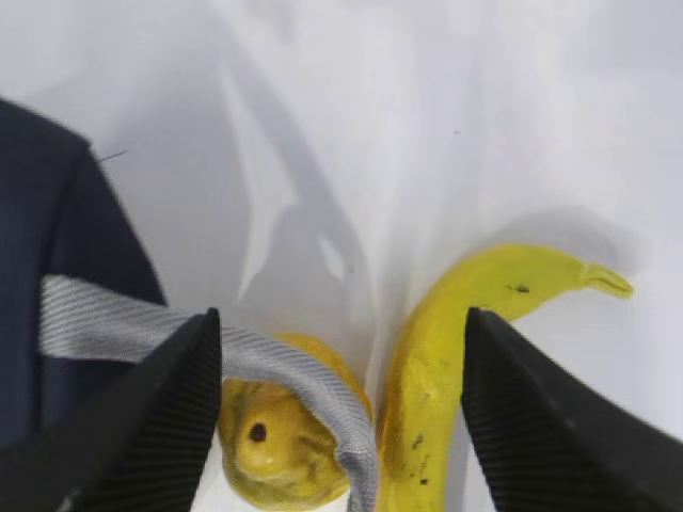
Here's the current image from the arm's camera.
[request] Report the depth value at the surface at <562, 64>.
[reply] 25.5 centimeters.
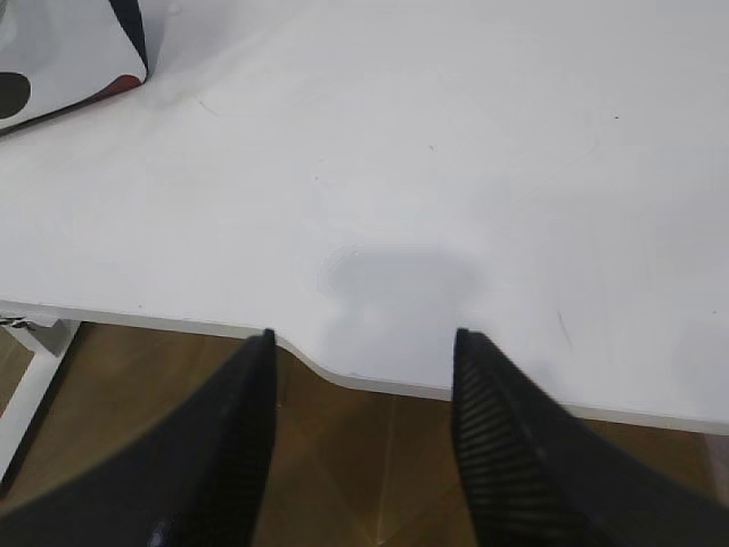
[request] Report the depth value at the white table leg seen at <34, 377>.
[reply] 115.3 centimeters.
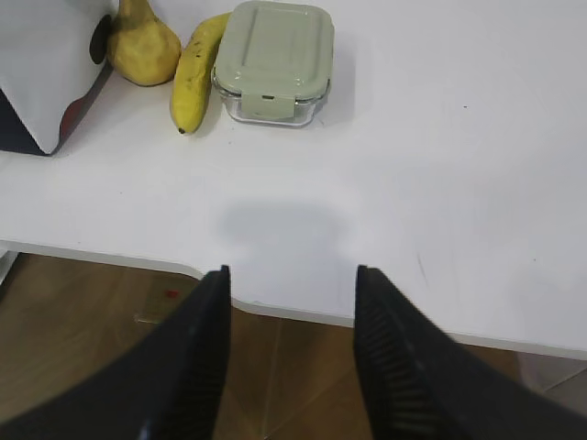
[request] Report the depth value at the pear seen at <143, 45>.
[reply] 41.9 centimeters.
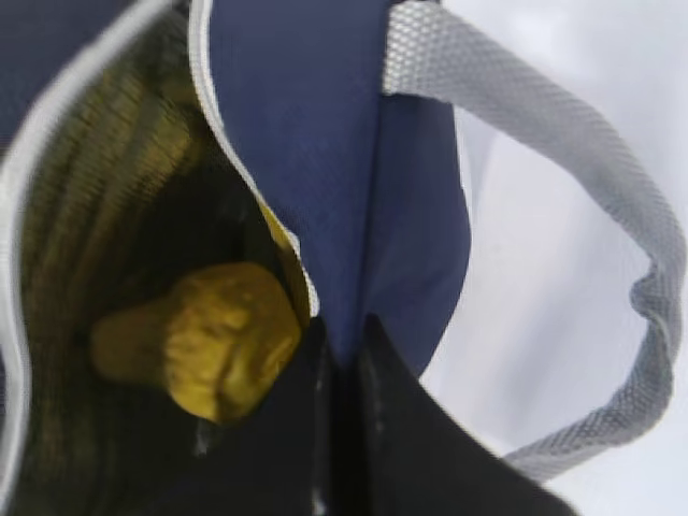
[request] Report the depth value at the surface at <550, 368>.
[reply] 35.6 centimeters.
